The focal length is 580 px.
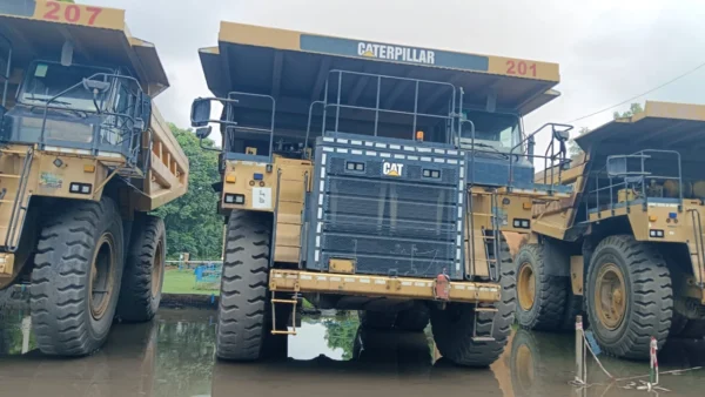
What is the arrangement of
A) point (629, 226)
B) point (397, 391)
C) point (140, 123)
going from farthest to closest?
point (629, 226)
point (140, 123)
point (397, 391)

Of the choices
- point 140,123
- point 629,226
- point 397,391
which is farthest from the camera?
point 629,226

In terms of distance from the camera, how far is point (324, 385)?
5.68 m

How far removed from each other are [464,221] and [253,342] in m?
2.58

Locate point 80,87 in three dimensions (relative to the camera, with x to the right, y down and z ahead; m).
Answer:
(-3.26, -1.33, 6.93)

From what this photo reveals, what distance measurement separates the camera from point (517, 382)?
6273mm

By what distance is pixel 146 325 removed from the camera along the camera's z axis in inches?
362

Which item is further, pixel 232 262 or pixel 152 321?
pixel 152 321

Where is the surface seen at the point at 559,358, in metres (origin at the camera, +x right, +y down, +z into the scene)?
(2.86, 2.21, 7.97)

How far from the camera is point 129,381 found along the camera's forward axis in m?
5.59

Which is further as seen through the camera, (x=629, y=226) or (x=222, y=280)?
(x=629, y=226)

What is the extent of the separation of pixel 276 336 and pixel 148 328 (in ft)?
8.04

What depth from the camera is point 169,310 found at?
11438 millimetres

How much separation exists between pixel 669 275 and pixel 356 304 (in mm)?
4204

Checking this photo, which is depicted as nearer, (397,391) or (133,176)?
(397,391)

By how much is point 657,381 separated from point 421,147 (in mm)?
3572

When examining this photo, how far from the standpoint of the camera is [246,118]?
773 centimetres

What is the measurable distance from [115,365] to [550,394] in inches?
179

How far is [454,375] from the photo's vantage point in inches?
253

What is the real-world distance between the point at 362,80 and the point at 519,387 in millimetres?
3823

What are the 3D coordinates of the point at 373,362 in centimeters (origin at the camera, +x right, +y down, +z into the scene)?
(25, 201, 711)

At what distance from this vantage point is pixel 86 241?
6117 millimetres

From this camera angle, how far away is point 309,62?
21.6 ft
